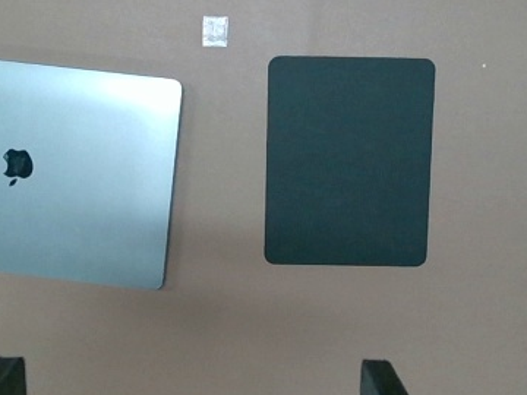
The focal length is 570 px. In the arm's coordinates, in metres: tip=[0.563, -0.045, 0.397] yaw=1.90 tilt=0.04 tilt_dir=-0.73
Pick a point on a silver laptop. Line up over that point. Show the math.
Silver laptop: pixel (15, 167)
Going straight down, the gripper lands at: (233, 177)
Gap right in the image ≈ -0.215 m
Gap up in the image ≈ 0.015 m
Image right, in the arm's axes = (cos(yaw), sin(yaw)) = (cos(1.90), sin(1.90)) = (-0.323, 0.946)
Image up, in the arm's axes = (-sin(yaw), cos(yaw)) = (-0.946, -0.323)
Move = gap right * image right + gap up * image up = -0.215 * (-0.323, 0.946) + 0.015 * (-0.946, -0.323) = (0.055, -0.208) m
Goal = tip + move = (0.563, -0.045) + (0.055, -0.208) = (0.618, -0.253) m
Distance to move = sqrt(0.055^2 + (-0.208)^2) = 0.215 m
Lined up before moving (within 0.02 m)? 0.215 >= 0.02, so no
